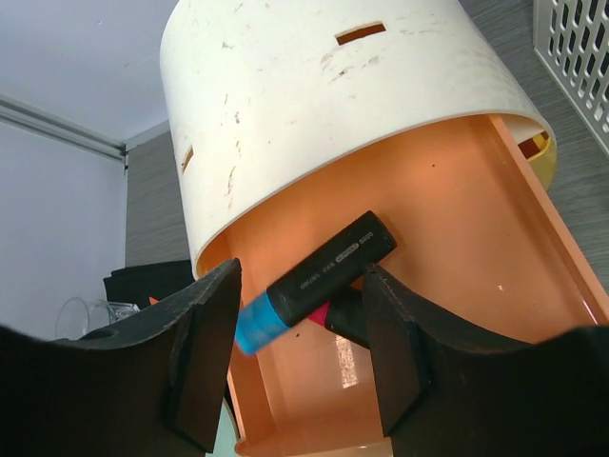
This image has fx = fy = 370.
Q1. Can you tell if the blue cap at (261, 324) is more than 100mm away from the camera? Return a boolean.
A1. True

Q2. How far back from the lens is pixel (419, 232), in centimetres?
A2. Around 20cm.

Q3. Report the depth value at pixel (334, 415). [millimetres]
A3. Around 208mm.

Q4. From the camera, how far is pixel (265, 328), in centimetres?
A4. Around 19cm.

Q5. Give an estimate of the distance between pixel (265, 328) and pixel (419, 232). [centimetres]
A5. Around 10cm.

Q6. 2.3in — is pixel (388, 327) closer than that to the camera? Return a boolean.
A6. False

